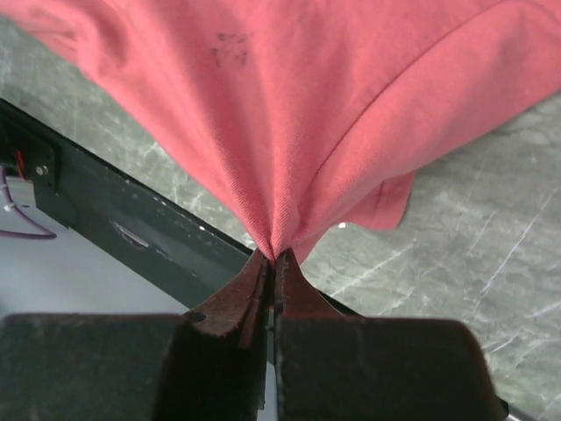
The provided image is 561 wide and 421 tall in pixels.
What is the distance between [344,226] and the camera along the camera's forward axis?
0.282 meters

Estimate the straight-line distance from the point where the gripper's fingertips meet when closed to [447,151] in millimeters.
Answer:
131

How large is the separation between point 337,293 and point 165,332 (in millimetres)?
291

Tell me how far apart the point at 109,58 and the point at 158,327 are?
0.311m

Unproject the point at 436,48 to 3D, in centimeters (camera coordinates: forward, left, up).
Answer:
(20.0, -8.7, 9.4)

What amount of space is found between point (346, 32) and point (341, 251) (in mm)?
166

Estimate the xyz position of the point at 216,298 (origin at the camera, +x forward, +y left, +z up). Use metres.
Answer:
(0.087, 0.018, -0.023)

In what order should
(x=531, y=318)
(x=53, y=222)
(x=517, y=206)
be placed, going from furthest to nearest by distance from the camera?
(x=53, y=222), (x=531, y=318), (x=517, y=206)

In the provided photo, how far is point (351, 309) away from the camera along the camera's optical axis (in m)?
0.310

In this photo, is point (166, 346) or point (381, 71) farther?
point (381, 71)

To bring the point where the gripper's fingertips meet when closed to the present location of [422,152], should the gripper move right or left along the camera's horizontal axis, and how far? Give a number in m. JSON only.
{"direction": "right", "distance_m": 0.082}

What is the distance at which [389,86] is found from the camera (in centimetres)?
20.6

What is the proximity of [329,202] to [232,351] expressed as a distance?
0.132m

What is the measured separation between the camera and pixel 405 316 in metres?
0.288

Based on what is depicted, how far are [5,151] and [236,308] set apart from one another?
1.625 feet

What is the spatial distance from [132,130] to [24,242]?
33.4cm

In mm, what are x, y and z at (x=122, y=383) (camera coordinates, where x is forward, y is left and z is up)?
(30, 14, -15)

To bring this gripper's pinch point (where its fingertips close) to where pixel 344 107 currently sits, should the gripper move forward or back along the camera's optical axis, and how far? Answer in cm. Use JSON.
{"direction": "forward", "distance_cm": 6.4}

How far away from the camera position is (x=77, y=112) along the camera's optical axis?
0.375 m

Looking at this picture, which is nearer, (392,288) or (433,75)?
(433,75)

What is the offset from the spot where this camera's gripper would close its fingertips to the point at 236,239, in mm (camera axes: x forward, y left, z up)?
(191, 45, -12)

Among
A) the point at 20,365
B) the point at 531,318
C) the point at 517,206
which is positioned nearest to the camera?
the point at 20,365

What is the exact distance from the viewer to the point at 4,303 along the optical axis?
64.6 cm

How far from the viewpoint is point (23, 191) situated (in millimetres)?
476

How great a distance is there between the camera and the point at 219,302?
0.084m

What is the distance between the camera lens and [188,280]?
0.388 meters

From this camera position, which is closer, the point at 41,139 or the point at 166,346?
the point at 166,346
